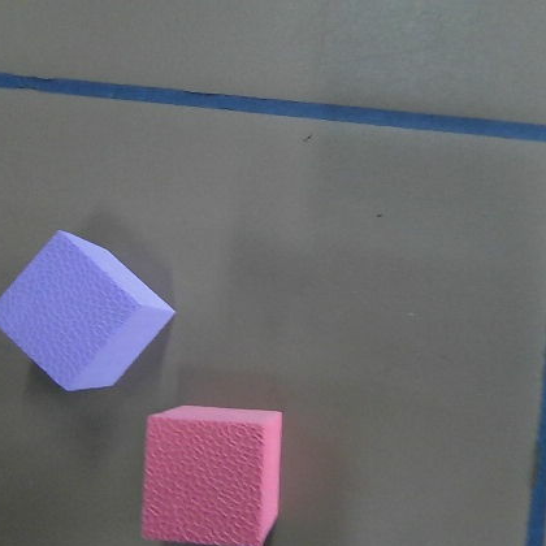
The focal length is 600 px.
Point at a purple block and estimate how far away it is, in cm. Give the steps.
Position in the image: (77, 311)
Endpoints: (26, 267), (132, 360)
Size in pixels = √((132 − 26)² + (360 − 267)²) = 141 px
Actual size ≈ 7.9 cm
Distance from the camera = focal length × actual size / size in pixels = 600 × 7.9 / 141 = 33.6 cm
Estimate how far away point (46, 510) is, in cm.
36.7
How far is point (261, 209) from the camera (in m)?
0.367
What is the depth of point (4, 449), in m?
0.373
